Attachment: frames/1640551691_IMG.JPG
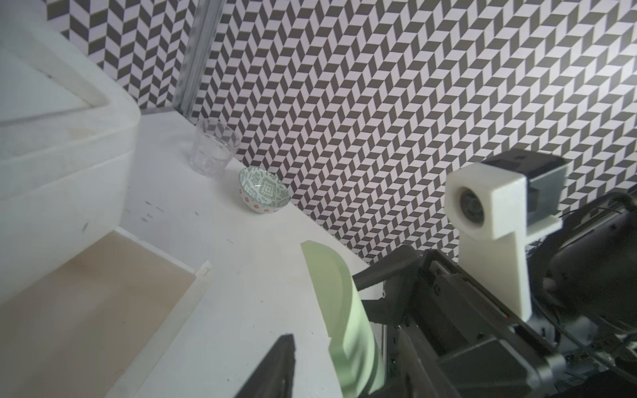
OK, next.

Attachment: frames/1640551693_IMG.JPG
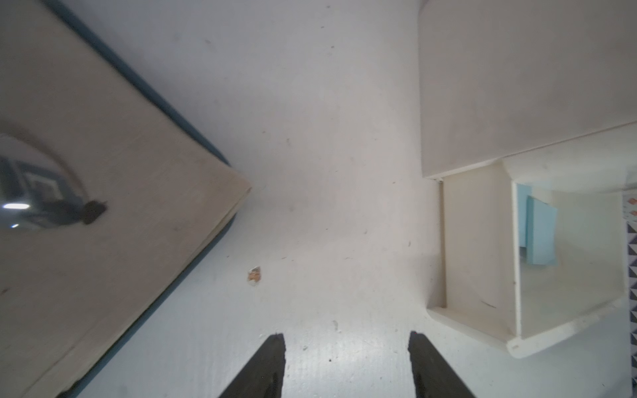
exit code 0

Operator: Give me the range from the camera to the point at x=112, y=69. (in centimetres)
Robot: 12.7 cm
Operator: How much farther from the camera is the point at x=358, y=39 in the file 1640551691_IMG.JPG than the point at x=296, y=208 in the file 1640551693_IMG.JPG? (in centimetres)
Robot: 31.0 cm
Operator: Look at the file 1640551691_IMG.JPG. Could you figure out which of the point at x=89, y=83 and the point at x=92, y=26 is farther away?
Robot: the point at x=92, y=26
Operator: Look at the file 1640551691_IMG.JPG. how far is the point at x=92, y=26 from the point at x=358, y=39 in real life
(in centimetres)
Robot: 45.4 cm
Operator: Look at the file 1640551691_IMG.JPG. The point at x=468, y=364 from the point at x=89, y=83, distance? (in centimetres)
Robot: 24.9 cm
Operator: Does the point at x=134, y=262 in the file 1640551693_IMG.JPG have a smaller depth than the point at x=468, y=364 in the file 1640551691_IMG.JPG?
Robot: nope
